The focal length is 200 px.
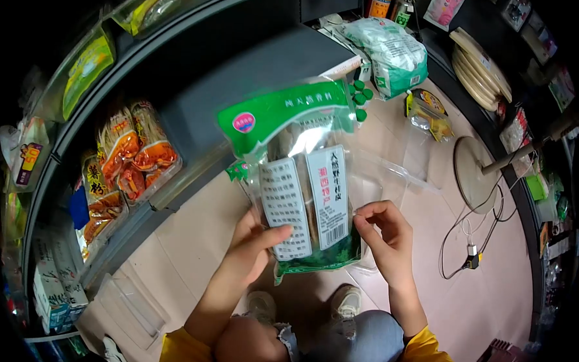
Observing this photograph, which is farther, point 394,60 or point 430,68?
point 430,68

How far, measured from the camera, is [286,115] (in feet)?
0.567

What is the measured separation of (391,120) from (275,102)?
75.1cm

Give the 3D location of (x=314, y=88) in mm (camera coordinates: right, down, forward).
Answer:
(24, -88, 176)

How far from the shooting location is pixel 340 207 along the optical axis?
0.207m

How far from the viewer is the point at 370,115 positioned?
2.479ft

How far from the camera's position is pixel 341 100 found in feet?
0.596

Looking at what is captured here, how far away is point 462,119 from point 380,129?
586 mm

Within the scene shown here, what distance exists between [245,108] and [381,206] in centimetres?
17.9

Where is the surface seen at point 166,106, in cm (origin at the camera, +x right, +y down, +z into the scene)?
(-52.3, -32.1, 69.5)

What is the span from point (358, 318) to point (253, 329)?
0.520 feet

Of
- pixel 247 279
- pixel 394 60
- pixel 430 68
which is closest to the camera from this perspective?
pixel 247 279

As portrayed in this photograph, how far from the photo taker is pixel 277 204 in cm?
18.8

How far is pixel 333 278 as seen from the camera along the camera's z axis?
571 mm

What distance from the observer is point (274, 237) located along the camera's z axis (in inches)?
7.48

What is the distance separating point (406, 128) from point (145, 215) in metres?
1.029

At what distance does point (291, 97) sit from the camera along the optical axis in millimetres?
174

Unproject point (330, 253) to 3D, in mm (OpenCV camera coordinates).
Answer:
(49, 85, 223)

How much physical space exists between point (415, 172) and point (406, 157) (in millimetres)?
68

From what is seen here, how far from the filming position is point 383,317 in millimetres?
227

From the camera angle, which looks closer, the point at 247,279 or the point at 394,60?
the point at 247,279

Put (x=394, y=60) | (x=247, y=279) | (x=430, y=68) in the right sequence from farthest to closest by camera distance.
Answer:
(x=430, y=68) > (x=394, y=60) > (x=247, y=279)
